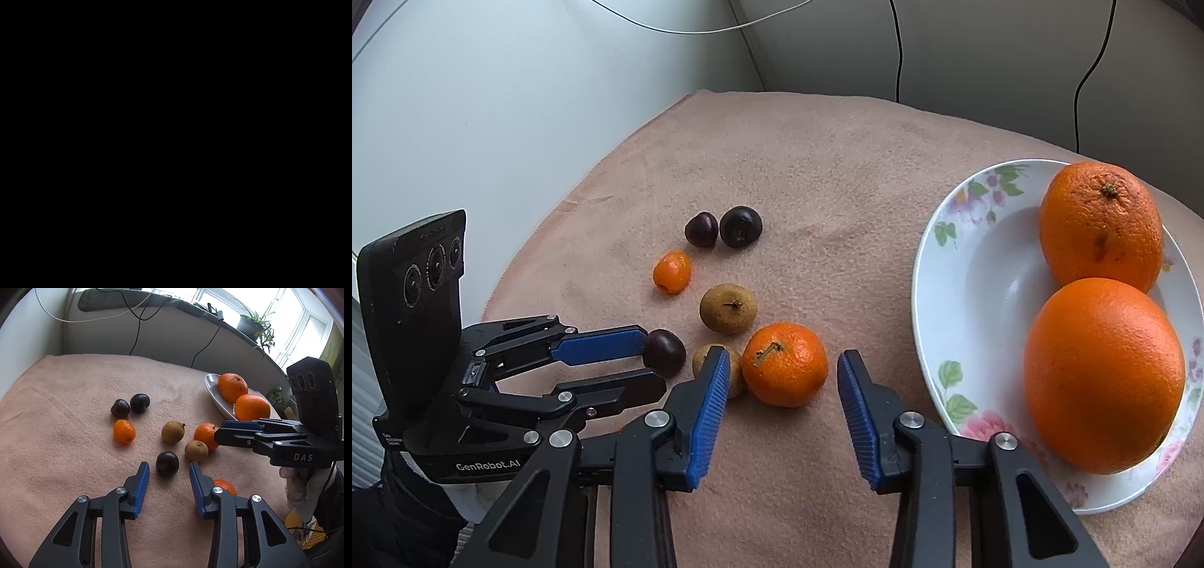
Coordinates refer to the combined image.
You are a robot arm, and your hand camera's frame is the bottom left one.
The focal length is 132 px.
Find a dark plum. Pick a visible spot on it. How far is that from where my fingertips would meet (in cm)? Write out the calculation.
Where the fingertips would meet: pixel (169, 465), depth: about 13.1 cm
Dark plum: pixel (167, 463), depth: about 12.1 cm
Ahead = object depth - fingertip depth = 12.1 - 13.1 = -1.0 cm
Right of the fingertips: about -0.2 cm
Down from the fingertips: about -0.4 cm
Total distance = sqrt(ahead^2 + right^2 + down^2) = sqrt((-1.0)^2 + (-0.2)^2 + (-0.4)^2) = 1.1 cm
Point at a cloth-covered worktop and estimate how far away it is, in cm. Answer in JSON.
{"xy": [65, 385], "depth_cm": 15.7}
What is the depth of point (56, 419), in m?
0.121
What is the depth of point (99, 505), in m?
0.063
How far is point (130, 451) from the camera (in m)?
0.135
